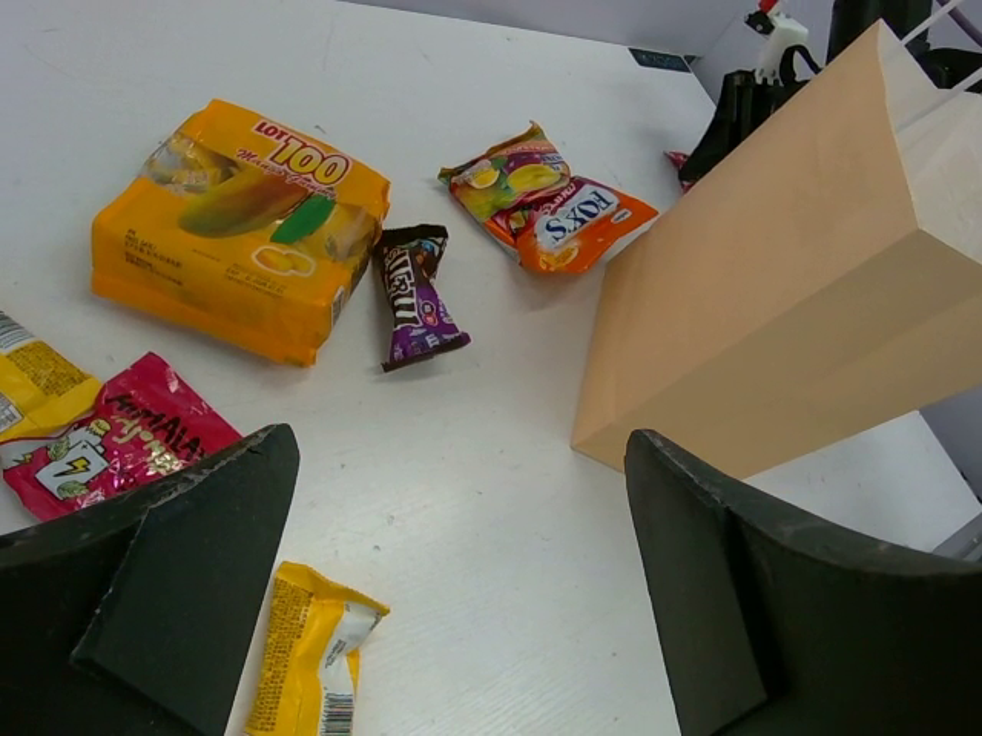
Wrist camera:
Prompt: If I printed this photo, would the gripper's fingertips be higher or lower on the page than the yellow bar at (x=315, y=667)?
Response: Higher.

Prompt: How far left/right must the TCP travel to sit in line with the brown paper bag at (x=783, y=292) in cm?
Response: 17 to the right

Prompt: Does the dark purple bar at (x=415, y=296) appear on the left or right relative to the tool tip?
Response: left

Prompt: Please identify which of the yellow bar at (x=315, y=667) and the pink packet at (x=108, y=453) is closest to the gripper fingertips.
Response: yellow bar

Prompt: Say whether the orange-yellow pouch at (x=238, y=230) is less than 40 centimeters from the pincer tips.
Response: Yes.

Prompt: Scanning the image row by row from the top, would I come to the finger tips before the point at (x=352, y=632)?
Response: Yes.

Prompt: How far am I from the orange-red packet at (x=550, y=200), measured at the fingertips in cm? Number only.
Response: 41

